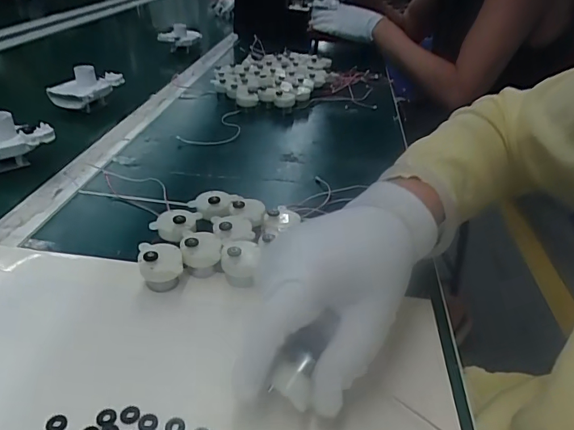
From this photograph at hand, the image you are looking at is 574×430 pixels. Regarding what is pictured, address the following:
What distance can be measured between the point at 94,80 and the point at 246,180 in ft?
1.003

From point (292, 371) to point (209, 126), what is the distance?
0.406 meters

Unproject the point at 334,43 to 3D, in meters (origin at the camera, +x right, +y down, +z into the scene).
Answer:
(0.107, -0.385, 1.026)

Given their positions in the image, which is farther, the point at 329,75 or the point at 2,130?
the point at 329,75

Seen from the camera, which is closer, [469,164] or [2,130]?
[469,164]

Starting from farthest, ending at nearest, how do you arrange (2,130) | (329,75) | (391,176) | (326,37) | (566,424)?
(326,37)
(329,75)
(2,130)
(391,176)
(566,424)

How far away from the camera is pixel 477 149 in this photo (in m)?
0.347

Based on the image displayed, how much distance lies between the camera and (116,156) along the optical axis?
1.742 feet

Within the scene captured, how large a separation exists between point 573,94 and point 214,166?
348mm

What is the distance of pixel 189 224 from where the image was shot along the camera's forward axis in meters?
0.377

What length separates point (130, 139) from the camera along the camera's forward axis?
0.568 metres

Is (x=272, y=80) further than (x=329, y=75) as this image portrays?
No

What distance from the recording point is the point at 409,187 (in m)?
0.315

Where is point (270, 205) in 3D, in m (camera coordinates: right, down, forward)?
(-0.018, -0.010, 0.481)

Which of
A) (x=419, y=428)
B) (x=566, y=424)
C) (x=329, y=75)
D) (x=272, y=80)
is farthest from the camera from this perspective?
(x=329, y=75)

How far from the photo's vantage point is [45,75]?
1216mm

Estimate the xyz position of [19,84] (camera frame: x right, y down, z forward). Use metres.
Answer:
(-0.731, -0.357, 1.220)

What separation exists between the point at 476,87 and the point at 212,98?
1.773 ft

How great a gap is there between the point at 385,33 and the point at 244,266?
76.8 centimetres

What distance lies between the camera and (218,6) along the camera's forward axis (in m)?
1.396

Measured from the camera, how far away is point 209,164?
526 millimetres

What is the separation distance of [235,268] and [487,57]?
2.587ft

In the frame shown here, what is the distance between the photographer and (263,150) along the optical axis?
1.858ft
